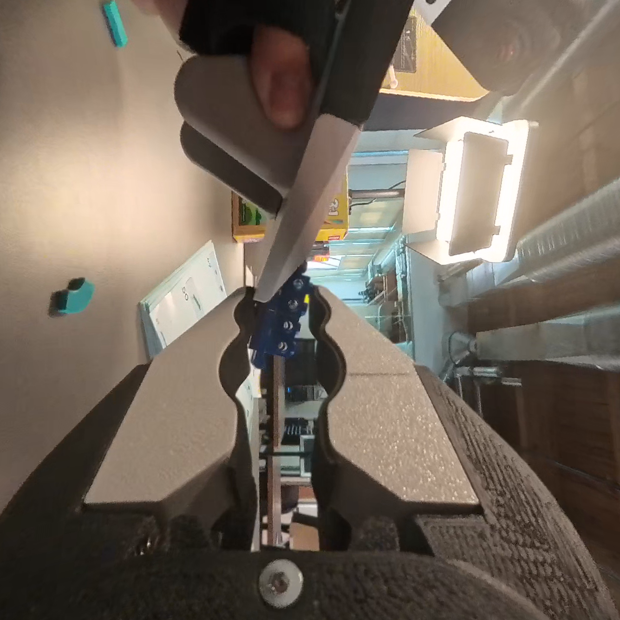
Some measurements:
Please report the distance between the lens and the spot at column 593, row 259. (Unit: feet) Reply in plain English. Roughly 8.8 ft.
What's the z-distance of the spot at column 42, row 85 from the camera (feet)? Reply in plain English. Roughly 0.4 ft.
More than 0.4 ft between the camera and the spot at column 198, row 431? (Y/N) N
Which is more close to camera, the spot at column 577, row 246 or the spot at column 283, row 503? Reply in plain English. The spot at column 577, row 246, it seems.
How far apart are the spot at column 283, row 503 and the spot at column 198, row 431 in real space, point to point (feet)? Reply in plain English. roughly 17.8 ft
